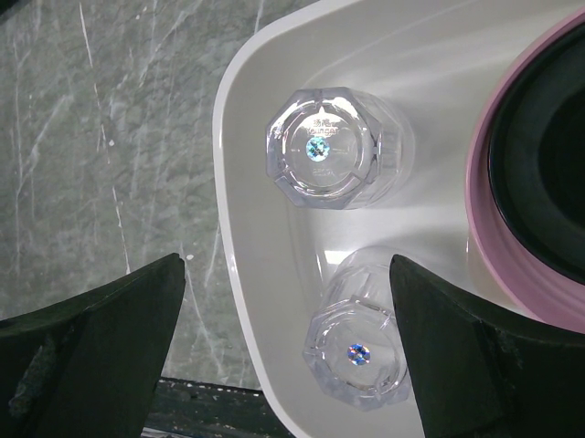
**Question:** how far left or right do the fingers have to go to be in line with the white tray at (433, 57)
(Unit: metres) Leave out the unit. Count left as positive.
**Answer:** -0.092

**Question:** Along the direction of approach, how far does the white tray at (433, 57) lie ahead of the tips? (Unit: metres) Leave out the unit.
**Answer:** 0.151

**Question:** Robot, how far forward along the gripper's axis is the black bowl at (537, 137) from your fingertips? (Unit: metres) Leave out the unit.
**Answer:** 0.081

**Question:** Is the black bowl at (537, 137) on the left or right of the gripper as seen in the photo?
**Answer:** right

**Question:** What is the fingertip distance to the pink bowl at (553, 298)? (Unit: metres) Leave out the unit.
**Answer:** 0.167

